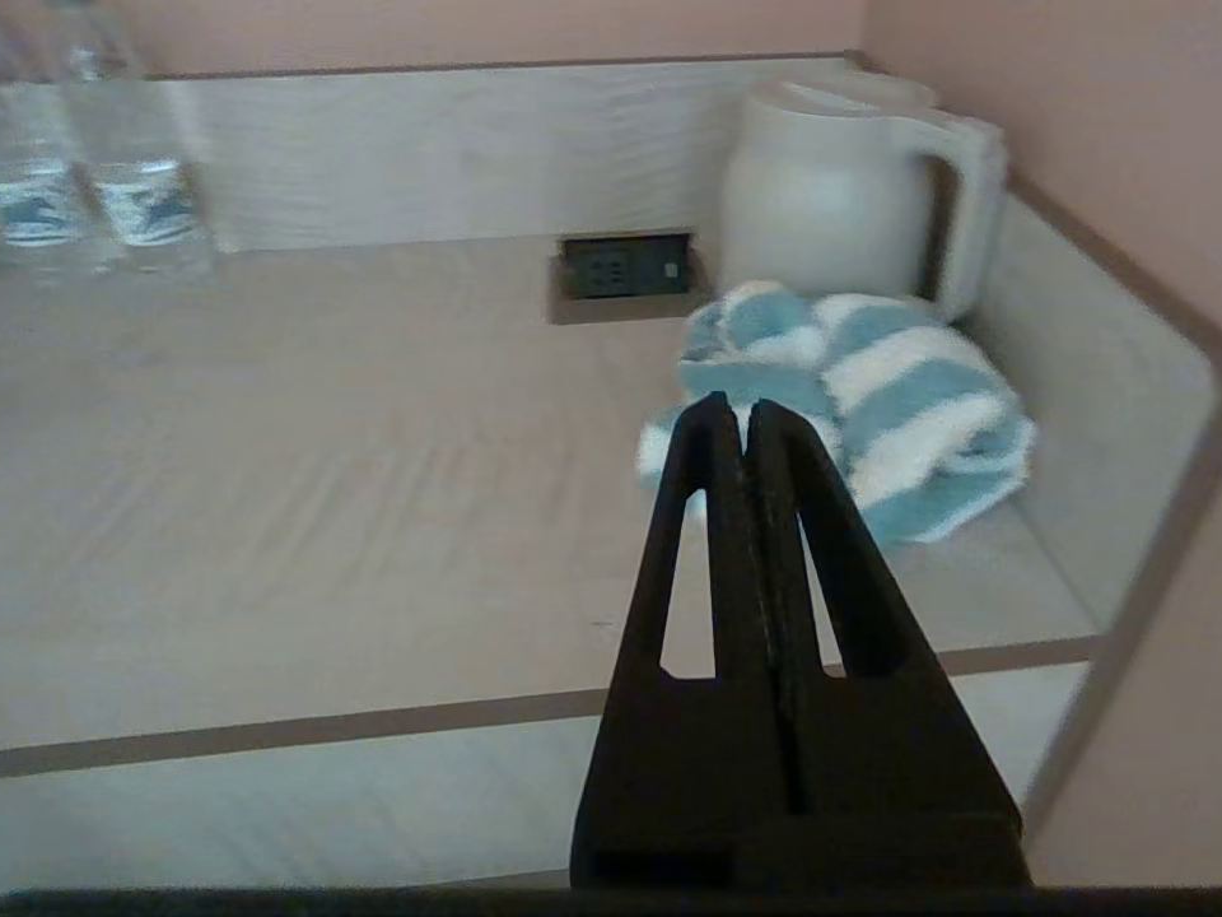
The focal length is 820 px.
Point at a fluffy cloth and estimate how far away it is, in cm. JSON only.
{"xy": [904, 399], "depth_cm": 40.6}
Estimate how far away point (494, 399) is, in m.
0.595
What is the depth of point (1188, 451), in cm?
34.7
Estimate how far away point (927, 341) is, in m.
0.422
